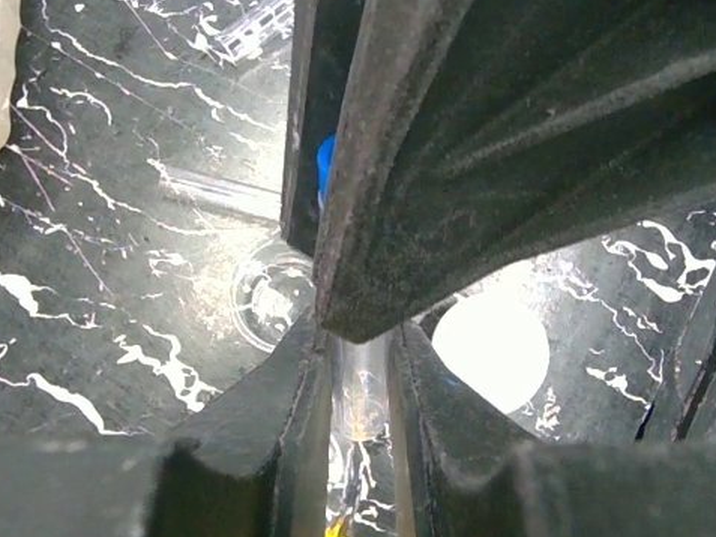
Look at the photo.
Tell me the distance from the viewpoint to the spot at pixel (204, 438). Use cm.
7.6 cm
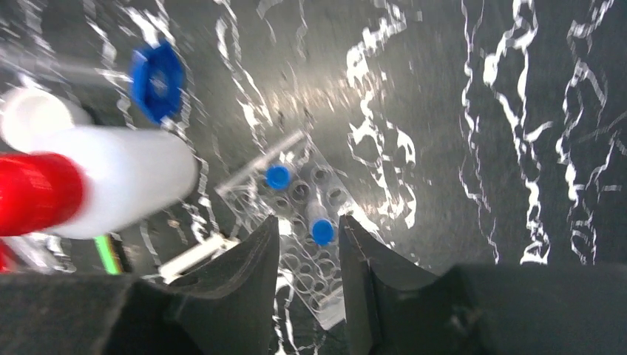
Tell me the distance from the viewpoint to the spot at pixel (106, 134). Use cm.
16.4 cm
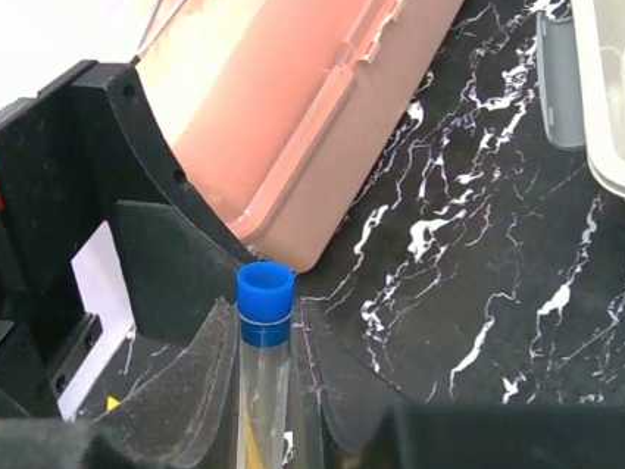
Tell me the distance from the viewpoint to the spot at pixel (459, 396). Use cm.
46.2 cm
